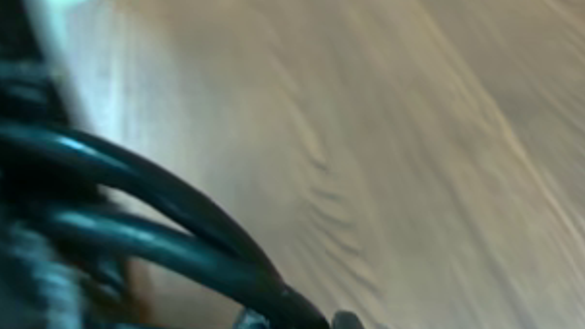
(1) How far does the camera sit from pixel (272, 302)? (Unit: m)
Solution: Roughly 0.088 m
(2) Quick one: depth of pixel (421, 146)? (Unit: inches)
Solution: Roughly 22.2 in
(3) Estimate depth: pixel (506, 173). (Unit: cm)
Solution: Roughly 51.9 cm
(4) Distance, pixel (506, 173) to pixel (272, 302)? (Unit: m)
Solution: Roughly 0.468 m
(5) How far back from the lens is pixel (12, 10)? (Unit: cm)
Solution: Roughly 8.0 cm
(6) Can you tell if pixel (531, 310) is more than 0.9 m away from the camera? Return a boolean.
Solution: False
